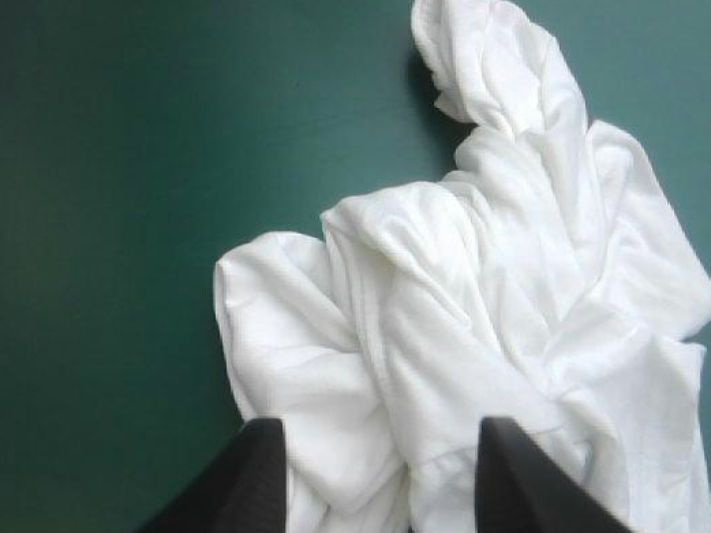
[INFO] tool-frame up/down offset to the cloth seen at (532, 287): 3.0 centimeters down
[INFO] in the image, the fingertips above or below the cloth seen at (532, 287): below
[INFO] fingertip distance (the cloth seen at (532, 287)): 18.2 centimeters
